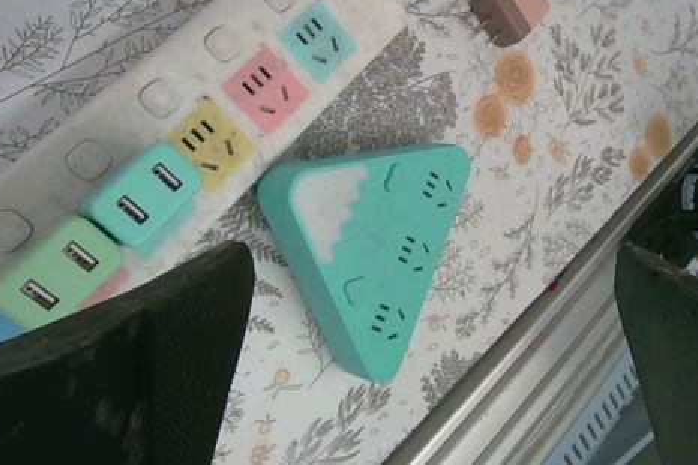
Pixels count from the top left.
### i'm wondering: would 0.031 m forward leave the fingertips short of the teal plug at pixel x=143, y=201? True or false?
True

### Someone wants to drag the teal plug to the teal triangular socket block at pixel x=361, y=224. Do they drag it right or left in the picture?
Right

